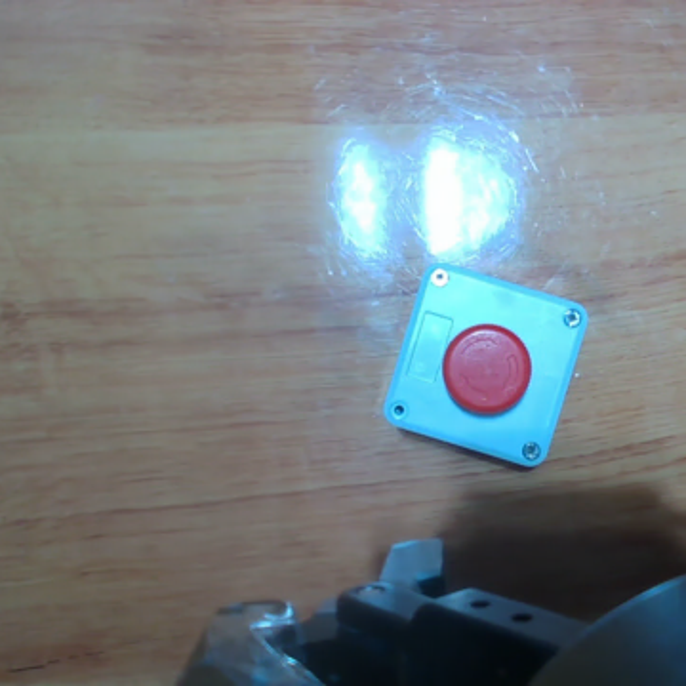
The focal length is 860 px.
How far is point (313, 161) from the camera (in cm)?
42.7
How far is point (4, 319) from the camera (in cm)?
42.9
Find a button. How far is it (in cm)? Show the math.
Location: (488, 368)
Edges: (472, 412), (500, 327)
Size in pixels = √((500 - 472)² + (412 - 327)²) = 89 px
Real size ≈ 3.6 cm
Depth = focal length × real size / size in pixels = 860 × 3.6 / 89 = 34.8 cm
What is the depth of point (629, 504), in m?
0.430
